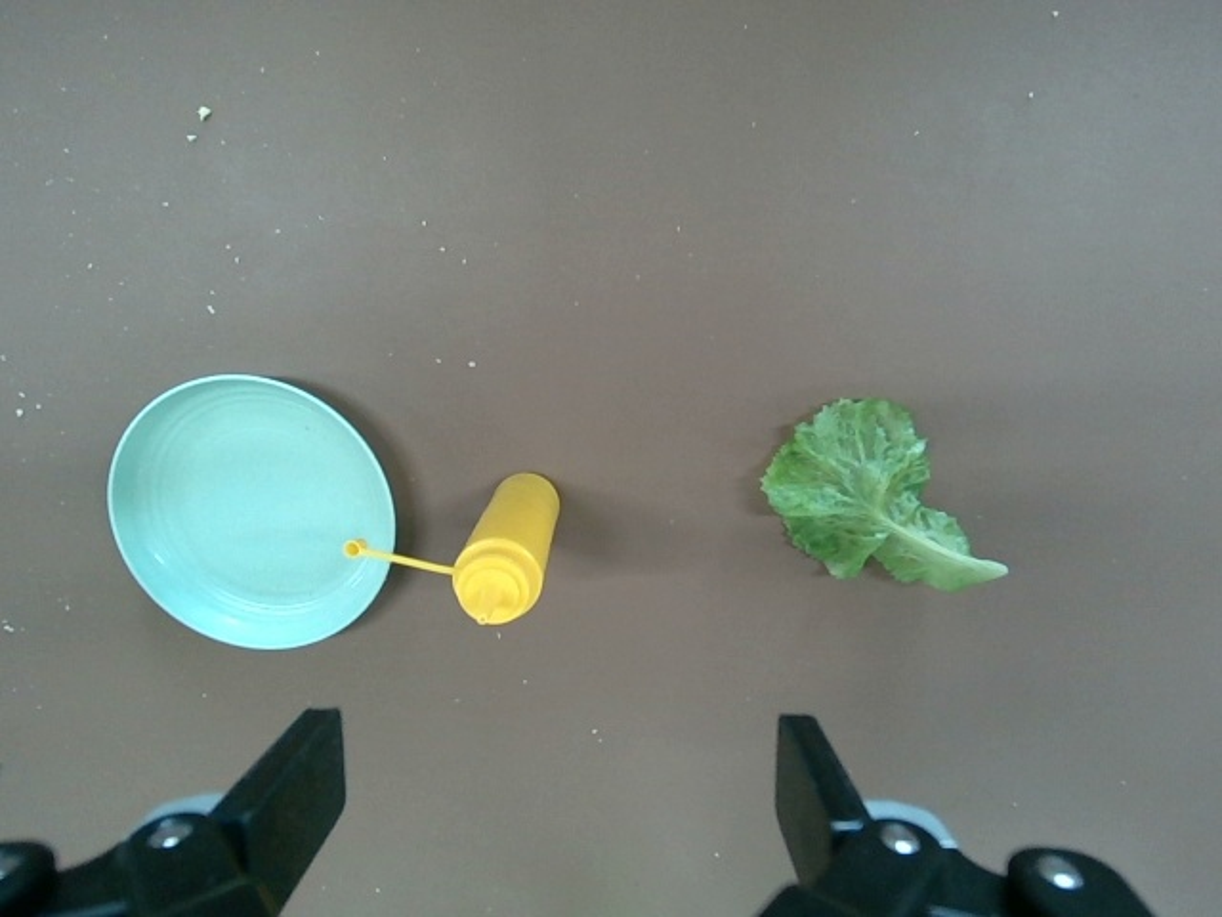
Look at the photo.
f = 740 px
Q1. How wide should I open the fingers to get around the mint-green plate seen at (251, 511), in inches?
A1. Roughly 7.9 in

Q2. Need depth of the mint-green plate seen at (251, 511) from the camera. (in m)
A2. Roughly 0.527 m

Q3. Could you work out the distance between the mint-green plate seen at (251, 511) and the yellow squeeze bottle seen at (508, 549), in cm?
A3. Roughly 25.0 cm

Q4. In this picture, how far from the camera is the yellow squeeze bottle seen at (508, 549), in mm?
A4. Roughly 385 mm

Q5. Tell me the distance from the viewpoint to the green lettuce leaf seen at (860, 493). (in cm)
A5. Roughly 50.0 cm

